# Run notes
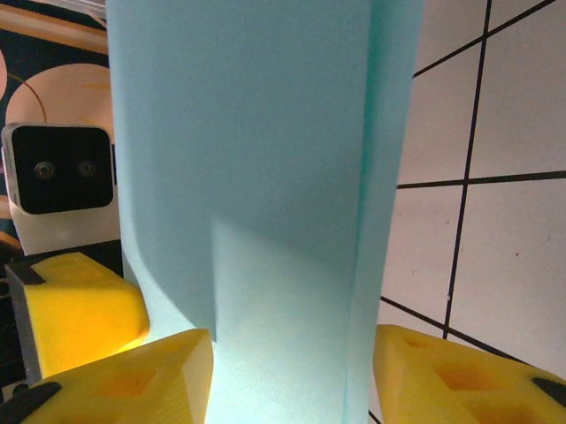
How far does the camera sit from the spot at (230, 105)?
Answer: 85mm.
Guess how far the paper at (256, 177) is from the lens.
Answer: 85mm.
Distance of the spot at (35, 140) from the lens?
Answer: 157mm.
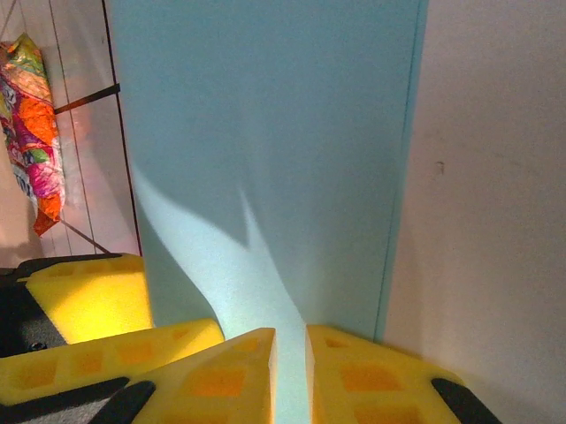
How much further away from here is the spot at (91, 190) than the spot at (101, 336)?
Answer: 93mm.
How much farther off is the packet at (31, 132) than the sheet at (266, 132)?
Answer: 174mm.
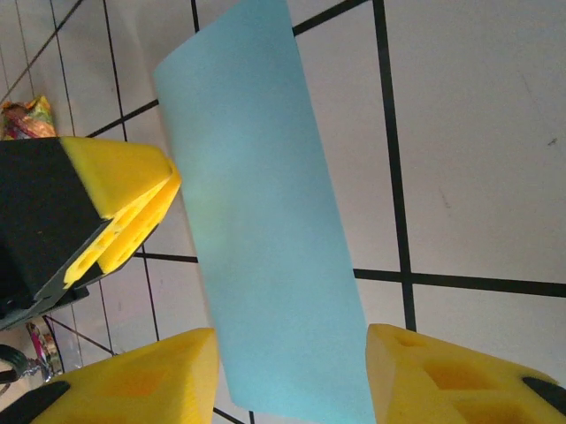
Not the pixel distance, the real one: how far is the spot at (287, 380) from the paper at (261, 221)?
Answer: 81mm.
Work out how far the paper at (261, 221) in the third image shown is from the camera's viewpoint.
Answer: 171mm.
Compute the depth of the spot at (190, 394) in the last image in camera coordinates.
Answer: 70mm.
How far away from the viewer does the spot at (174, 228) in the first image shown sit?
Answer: 101mm.
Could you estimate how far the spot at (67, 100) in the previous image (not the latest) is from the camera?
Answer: 243mm.
